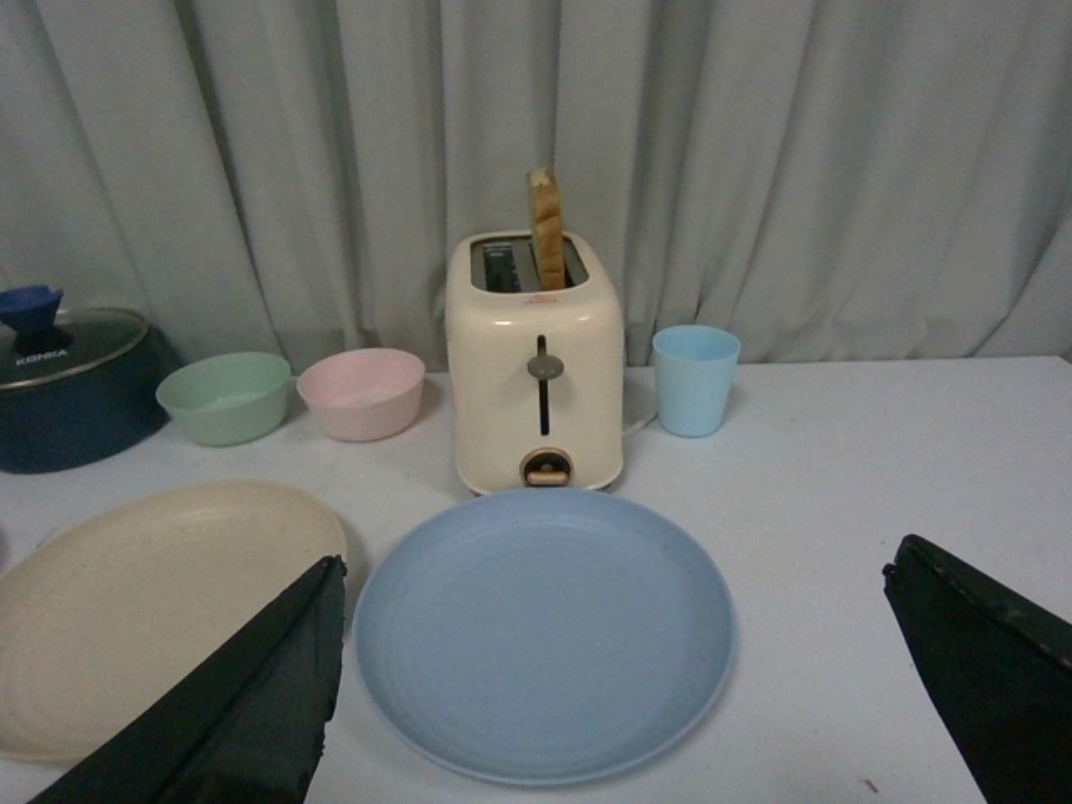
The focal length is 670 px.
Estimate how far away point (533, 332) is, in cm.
45.4
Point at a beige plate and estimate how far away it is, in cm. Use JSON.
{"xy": [128, 598], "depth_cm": 44.5}
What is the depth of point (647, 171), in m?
0.607
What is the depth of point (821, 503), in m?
0.523
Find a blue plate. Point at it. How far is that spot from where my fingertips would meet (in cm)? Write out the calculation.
Where the fingertips would meet: pixel (589, 559), depth ≈ 10.0 cm
Blue plate: pixel (545, 628), depth ≈ 41.2 cm
Ahead = object depth - fingertip depth = 41.2 - 10.0 = 31.2 cm
Right of the fingertips ≈ -0.3 cm
Down from the fingertips ≈ 11.3 cm
Straight-line distance = √(ahead² + right² + down²) = √(31.2² + (-0.3)² + 11.3²) = 33.2 cm
